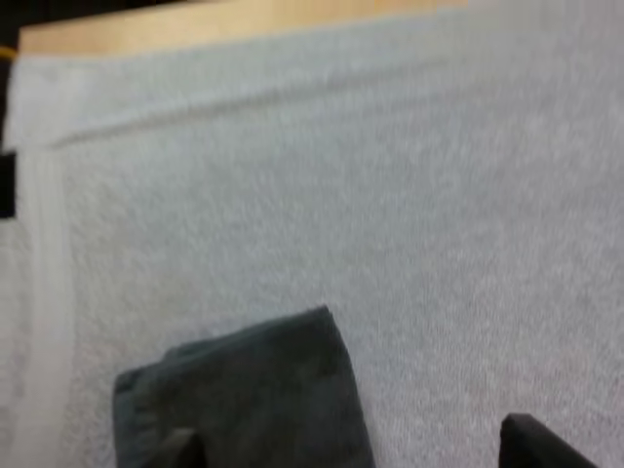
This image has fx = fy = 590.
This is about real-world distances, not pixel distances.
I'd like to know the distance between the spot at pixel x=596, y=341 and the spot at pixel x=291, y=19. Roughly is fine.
Approximately 0.33 meters
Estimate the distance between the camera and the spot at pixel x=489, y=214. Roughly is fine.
Approximately 0.42 meters
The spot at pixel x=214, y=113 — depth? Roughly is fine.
Approximately 0.46 meters
